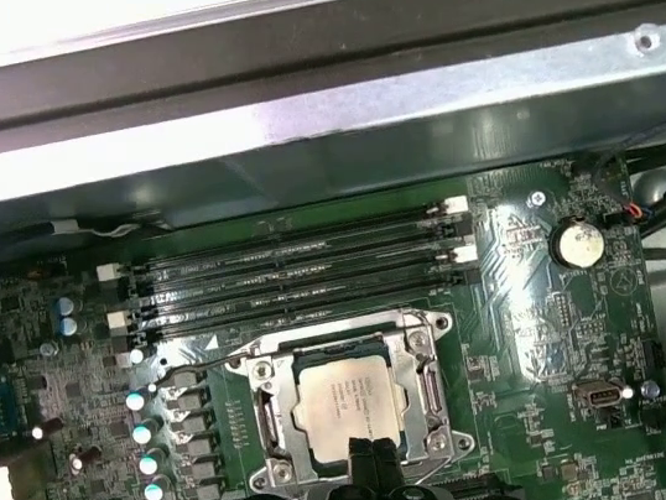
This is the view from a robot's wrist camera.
**If I'm looking through this camera, how far away is point <27, 345>?**
8.7 inches

**Give a pixel on a green board, and its distance along the optical axis in inches.**
<542, 459>, 8.5 inches

**How far off is point <176, 245> from point <10, 462>?**
4.3 inches

**From this vantage point, how far off is the cpu cover?**
8.3 inches

